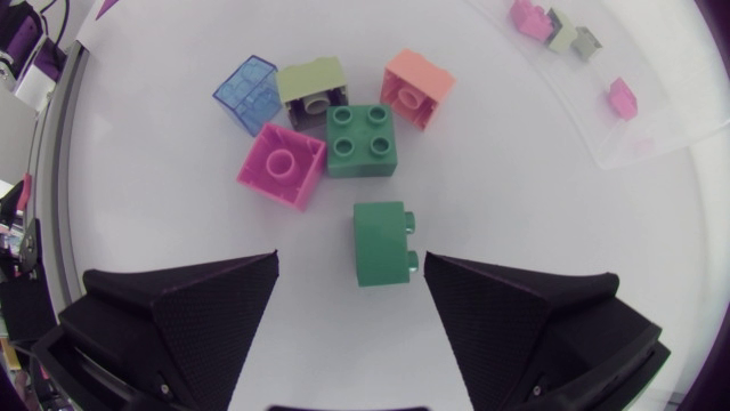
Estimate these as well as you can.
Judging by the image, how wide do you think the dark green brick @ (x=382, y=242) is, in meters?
0.020 m
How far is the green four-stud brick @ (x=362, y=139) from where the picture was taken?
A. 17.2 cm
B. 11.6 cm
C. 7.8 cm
B
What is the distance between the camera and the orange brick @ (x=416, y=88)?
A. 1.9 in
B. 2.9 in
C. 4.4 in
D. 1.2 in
C
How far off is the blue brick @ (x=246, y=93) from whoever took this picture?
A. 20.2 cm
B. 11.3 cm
B
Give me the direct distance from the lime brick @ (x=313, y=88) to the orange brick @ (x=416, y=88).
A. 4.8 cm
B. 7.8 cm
A
